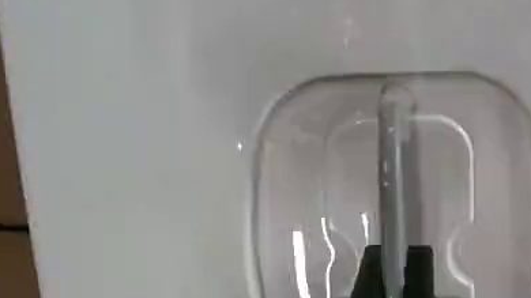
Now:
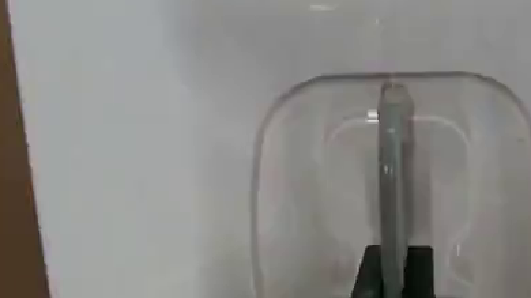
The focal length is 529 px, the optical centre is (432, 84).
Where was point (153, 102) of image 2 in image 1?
out of view
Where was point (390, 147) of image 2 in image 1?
moved
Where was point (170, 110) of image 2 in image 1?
out of view
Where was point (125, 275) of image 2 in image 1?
out of view
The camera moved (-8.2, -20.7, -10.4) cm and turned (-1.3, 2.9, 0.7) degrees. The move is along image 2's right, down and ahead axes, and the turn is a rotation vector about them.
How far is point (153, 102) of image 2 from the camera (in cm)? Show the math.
In image 1: out of view, so can't triangulate
Depth by eye ≈ 16.0 cm
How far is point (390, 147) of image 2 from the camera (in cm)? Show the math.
In image 1: it moved, so can't triangulate
Depth by eye ≈ 15.8 cm
